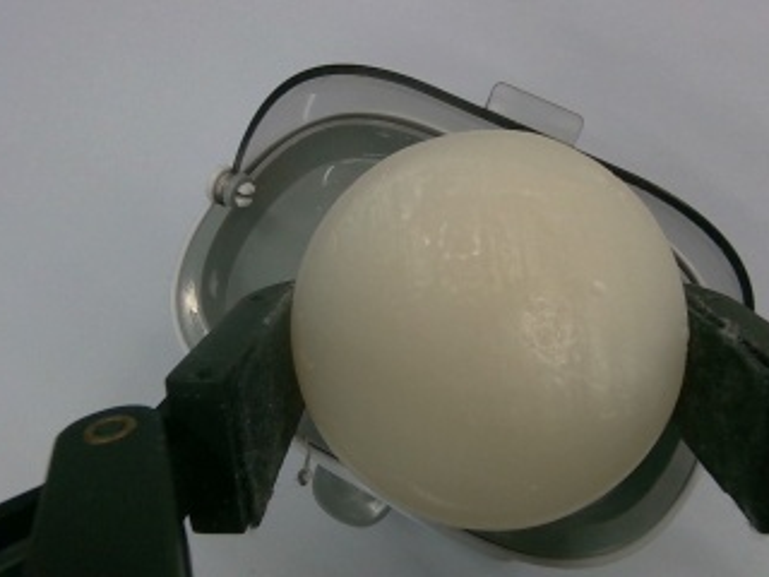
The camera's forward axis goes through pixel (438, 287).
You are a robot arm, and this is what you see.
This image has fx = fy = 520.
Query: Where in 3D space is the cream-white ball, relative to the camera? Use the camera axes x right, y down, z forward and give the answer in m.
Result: (0.007, 0.005, 0.075)
